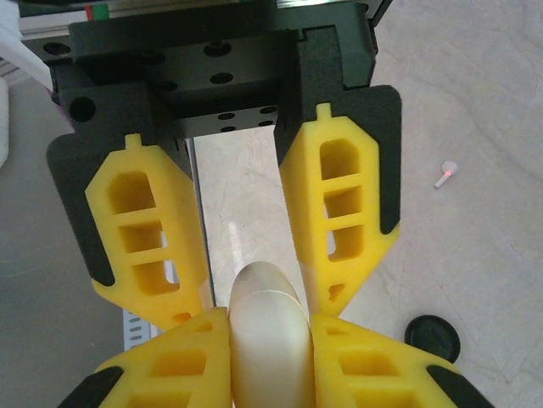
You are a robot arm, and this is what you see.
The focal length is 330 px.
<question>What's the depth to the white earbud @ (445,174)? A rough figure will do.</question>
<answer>The depth is 37 cm.</answer>
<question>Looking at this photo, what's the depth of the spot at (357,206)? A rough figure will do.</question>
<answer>9 cm.</answer>
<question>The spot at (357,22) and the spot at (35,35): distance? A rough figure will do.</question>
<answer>About 8 cm apart.</answer>
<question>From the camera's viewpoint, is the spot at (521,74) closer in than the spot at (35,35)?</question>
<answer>Nope</answer>
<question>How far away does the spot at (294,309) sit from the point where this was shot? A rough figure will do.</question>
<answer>About 8 cm from the camera.</answer>
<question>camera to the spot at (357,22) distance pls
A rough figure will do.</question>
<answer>I'd estimate 8 cm.</answer>
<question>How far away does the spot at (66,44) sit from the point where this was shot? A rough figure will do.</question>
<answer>Looks like 8 cm.</answer>
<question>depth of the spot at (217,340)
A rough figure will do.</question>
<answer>Close to 7 cm.</answer>
